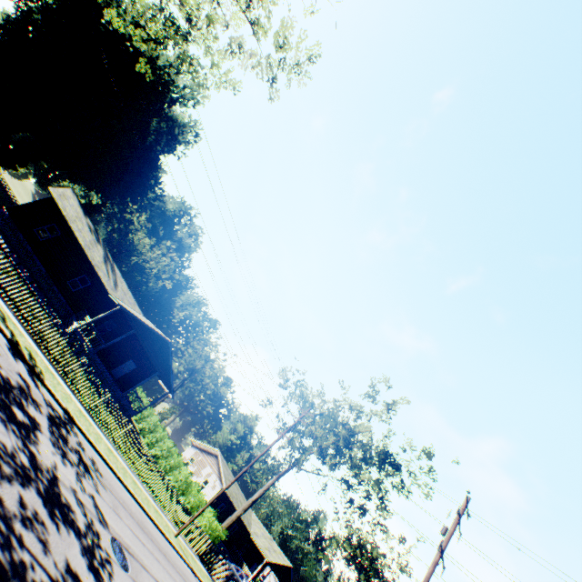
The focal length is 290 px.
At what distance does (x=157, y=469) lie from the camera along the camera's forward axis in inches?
739

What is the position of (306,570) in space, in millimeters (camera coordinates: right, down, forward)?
(3873, 68046, 70812)

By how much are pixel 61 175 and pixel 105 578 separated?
265 ft

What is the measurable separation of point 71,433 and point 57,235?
71.4ft

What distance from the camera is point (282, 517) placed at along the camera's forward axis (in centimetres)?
7994

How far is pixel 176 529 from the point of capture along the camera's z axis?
19812 mm

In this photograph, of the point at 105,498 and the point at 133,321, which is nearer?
the point at 105,498

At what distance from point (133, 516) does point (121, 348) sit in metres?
21.4

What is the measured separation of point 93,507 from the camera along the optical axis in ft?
29.8

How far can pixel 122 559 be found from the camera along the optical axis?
8.88 m

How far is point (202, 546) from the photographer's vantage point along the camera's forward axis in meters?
21.9

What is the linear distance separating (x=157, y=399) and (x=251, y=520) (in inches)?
1192

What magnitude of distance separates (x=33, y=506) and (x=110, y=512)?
5314 millimetres

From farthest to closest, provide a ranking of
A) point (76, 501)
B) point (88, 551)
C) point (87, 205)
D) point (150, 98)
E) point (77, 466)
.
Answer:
point (87, 205) → point (150, 98) → point (77, 466) → point (76, 501) → point (88, 551)

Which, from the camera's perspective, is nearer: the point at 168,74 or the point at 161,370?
the point at 161,370

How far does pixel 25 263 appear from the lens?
26.7m

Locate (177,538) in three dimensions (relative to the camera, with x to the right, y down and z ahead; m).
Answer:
(-7.09, 15.53, 18.23)

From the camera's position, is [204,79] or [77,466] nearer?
[77,466]

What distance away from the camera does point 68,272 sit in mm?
26812

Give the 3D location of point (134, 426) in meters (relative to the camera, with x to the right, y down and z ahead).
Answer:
(-17.65, 15.20, 32.75)

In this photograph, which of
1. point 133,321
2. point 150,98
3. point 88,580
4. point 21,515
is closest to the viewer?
point 21,515

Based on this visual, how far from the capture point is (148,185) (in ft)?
187

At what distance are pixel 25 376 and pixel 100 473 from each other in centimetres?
495
